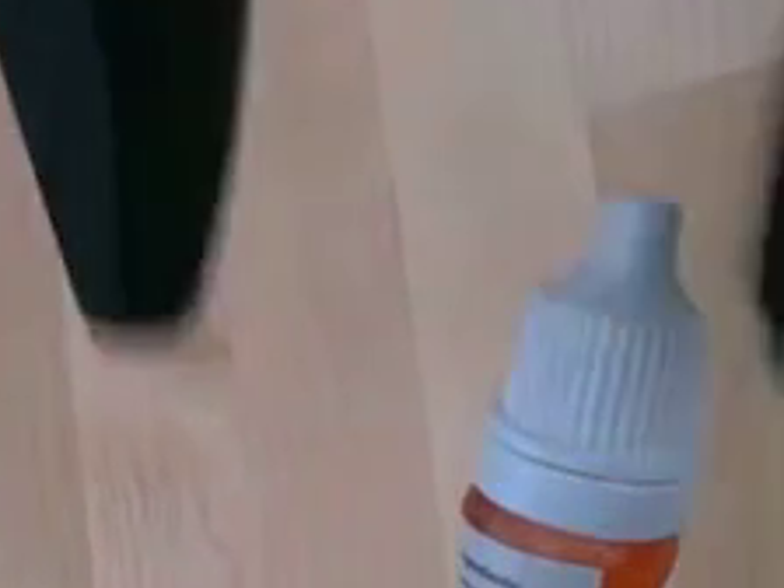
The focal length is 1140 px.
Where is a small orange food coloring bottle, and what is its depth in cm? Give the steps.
Position in the image: (582, 477)
Endpoints: (481, 464), (685, 526)
Size in the image = sqrt((685 - 481)^2 + (526 - 464)^2) = 213 px
True size: about 1.7 cm
Distance from the camera = focal length * true size / size in the image = 1140 * 1.7 / 213 = 9.1 cm
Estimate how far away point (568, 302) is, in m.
0.089
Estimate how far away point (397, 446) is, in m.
0.256
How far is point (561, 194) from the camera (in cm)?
24.5
